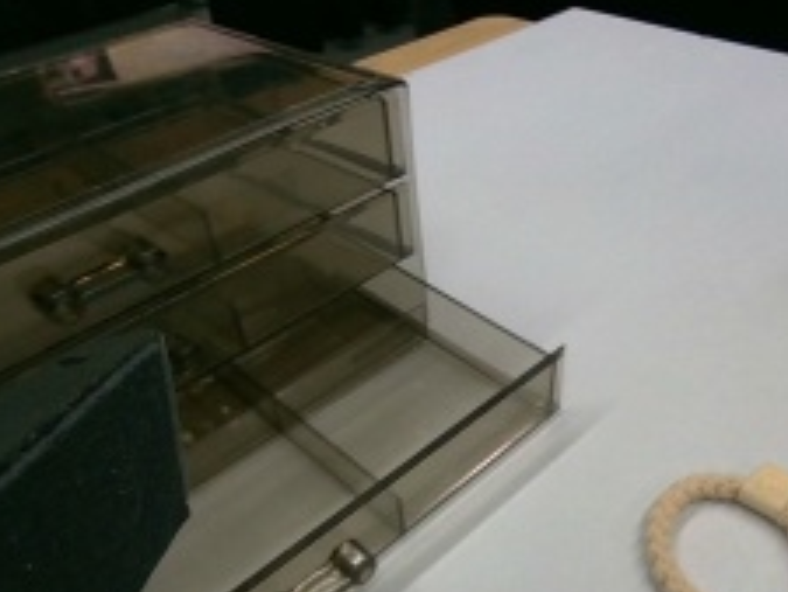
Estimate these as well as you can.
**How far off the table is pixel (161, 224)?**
It's 3.7 in up.

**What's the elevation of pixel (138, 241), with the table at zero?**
It's 3.7 in up.

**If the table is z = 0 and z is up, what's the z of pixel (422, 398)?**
It's 0.0 in up.

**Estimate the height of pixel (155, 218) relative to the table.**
Its height is 3.8 in.

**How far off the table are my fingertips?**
The tips are 4.7 in up.

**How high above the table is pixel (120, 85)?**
It's 4.0 in up.

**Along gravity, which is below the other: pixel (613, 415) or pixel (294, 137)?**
Pixel (613, 415) is lower.

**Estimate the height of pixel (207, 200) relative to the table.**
Its height is 3.8 in.

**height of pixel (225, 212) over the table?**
It's 3.5 in up.

